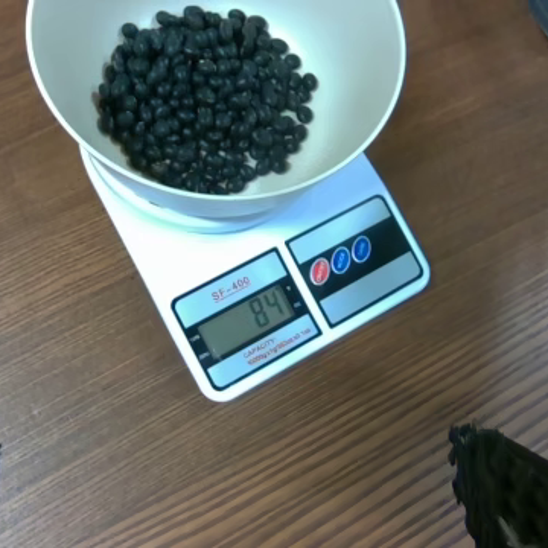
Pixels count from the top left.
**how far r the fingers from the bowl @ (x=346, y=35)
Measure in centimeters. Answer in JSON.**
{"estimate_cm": 24.0}

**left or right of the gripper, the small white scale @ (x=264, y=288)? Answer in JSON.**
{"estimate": "right"}

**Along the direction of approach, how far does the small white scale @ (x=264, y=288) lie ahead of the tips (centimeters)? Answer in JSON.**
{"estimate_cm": 17.3}

